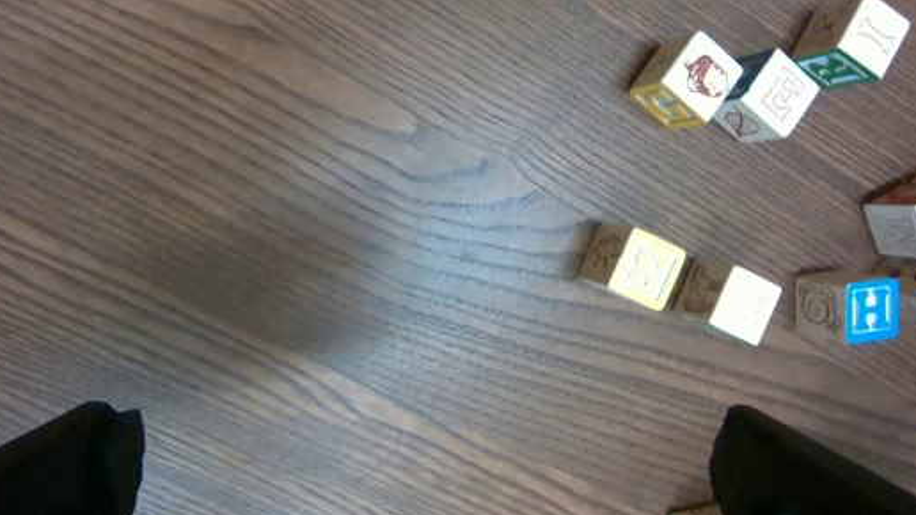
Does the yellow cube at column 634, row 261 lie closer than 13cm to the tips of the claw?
No.
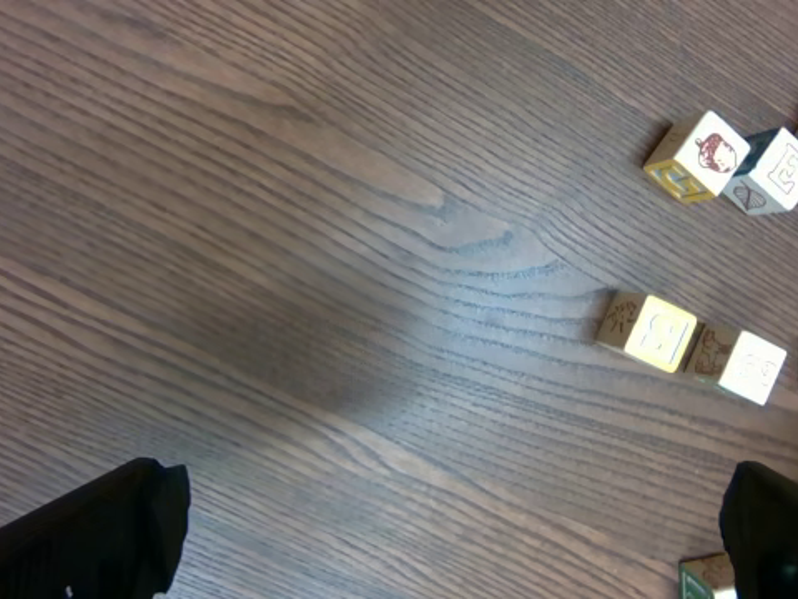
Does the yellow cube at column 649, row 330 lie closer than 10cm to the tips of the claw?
No.
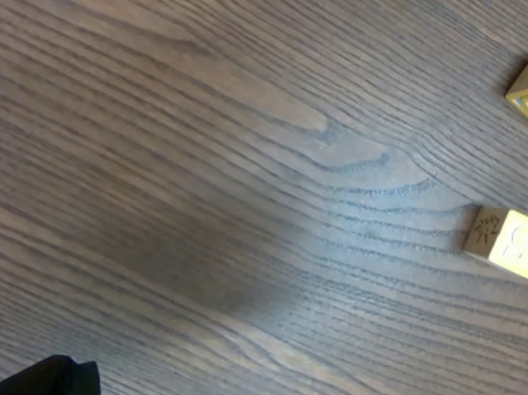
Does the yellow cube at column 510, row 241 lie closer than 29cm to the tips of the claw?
Yes.
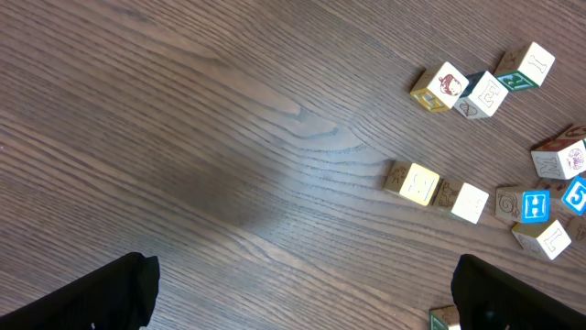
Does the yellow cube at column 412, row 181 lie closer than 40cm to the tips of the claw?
Yes.
